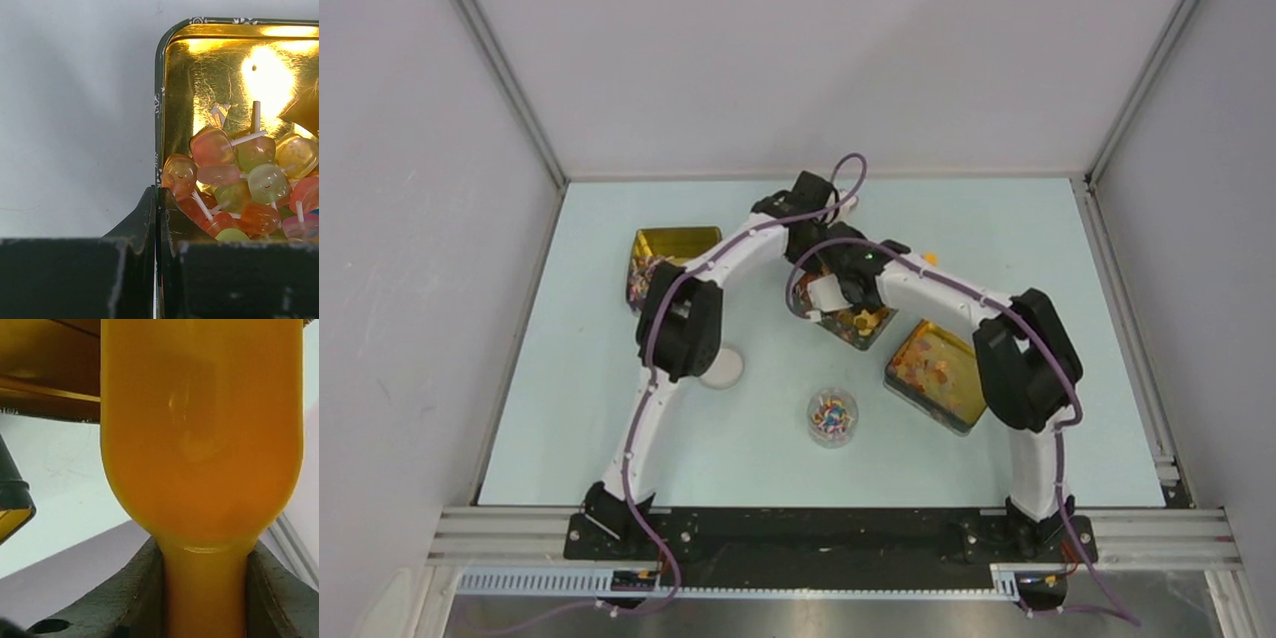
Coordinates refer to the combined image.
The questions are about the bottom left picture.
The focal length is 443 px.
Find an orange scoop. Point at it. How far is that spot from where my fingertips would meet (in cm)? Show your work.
Where the fingertips would meet: pixel (201, 528), depth ~ 14.9 cm
Orange scoop: pixel (201, 379), depth ~ 10.6 cm
Ahead = object depth - fingertip depth = 10.6 - 14.9 = -4.3 cm
Right of the fingertips ~ 0.0 cm
Down from the fingertips ~ -4.1 cm
Distance = sqrt(ahead**2 + right**2 + down**2) = sqrt((-4.3)**2 + 0.0**2 + (-4.1)**2) = 5.9 cm
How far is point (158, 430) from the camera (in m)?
0.109
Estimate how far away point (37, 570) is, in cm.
57.3
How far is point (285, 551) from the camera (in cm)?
69.9
